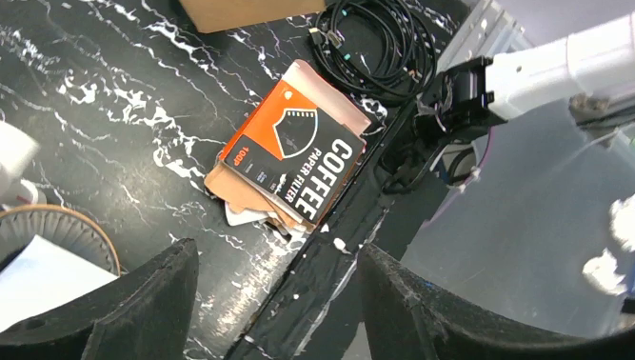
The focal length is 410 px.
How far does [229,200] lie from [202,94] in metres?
0.147

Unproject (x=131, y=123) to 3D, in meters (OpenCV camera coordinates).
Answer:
(-0.223, -0.068, 0.479)

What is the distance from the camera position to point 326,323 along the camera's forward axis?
20.42 inches

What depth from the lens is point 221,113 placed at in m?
0.525

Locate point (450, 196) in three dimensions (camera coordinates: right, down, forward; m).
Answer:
(0.198, 0.026, 0.636)

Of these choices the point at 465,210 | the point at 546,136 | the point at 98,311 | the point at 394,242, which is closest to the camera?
the point at 98,311

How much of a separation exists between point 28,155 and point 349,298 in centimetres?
39.8

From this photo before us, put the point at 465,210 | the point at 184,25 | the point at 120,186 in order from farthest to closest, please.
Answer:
the point at 465,210
the point at 184,25
the point at 120,186

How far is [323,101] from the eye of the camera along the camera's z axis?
1.718 feet

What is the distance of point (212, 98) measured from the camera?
52.4 centimetres

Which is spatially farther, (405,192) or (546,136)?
(546,136)

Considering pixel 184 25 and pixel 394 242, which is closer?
pixel 184 25

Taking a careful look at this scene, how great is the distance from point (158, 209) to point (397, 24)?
0.454 meters

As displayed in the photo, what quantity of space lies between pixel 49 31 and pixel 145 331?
0.514 metres

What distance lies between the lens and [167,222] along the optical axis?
18.53 inches

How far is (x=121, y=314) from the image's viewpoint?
0.075 metres

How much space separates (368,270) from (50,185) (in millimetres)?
435

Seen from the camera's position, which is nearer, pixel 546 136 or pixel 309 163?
pixel 309 163

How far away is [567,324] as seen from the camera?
67.4 centimetres

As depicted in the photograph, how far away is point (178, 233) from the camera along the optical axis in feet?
1.552

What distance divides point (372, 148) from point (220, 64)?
0.791 ft

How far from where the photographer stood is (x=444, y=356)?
0.232 feet

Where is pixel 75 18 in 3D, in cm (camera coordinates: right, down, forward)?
(-29.3, -19.6, 47.9)
